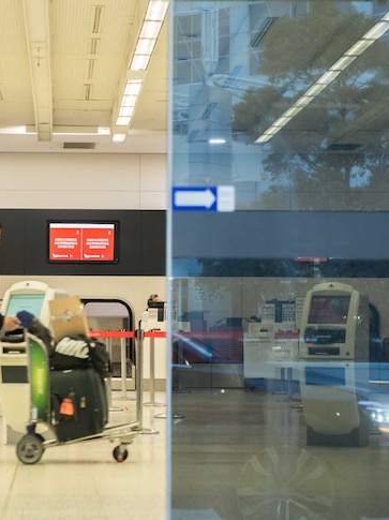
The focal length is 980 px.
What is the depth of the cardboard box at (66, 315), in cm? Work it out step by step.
Endpoints: (69, 295), (69, 335)
True size: about 27.8 cm
Size in the image = 335 - 295 = 40 px
Depth = focal length * true size / size in the image = 980 * 27.8 / 40 = 681.1 cm
